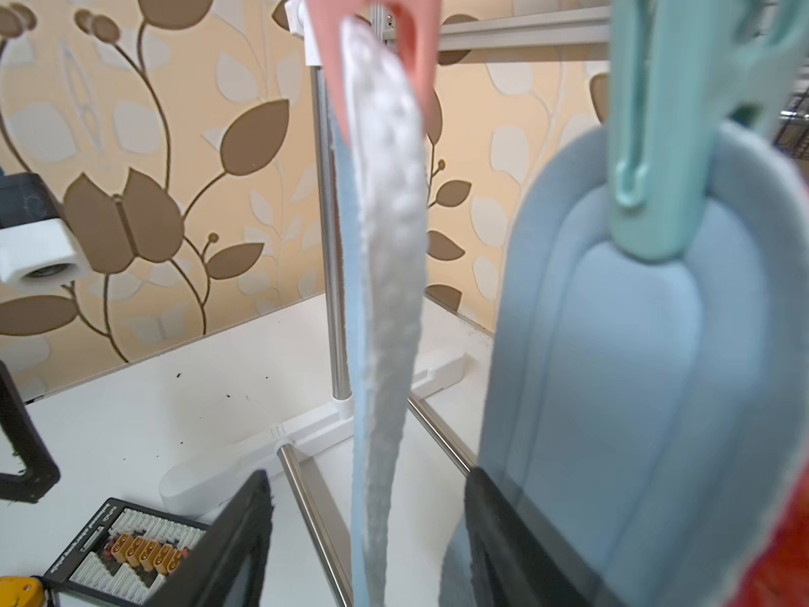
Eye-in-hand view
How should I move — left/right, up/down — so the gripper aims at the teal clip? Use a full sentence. For the TCP to aim directly at the teal clip, the required in-plane correction is 4.7 cm to the right and 9.1 cm up.
